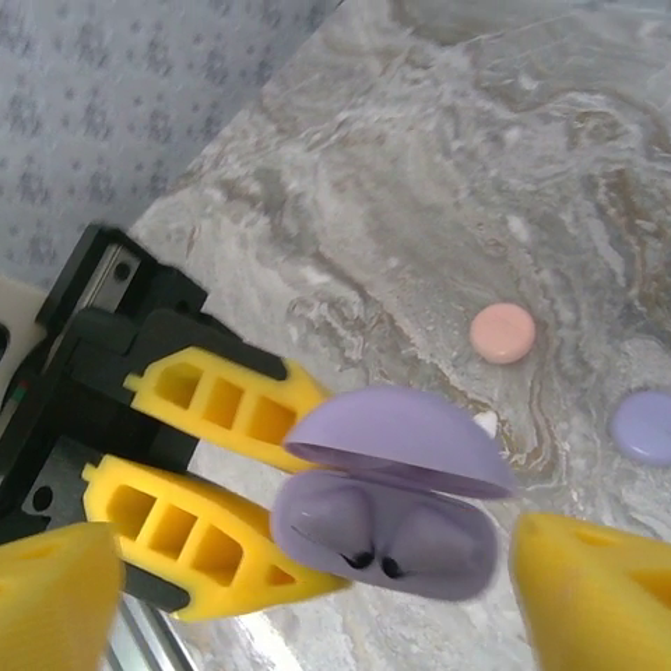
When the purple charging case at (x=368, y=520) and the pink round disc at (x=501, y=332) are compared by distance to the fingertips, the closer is the purple charging case.
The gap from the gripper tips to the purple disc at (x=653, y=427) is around 0.338 meters.
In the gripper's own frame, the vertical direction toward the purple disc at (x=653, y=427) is down.
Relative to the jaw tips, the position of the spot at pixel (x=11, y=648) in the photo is lower.
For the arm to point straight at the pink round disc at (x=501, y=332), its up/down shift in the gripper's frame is 0.105 meters down.
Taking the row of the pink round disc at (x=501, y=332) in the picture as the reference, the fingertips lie below it.
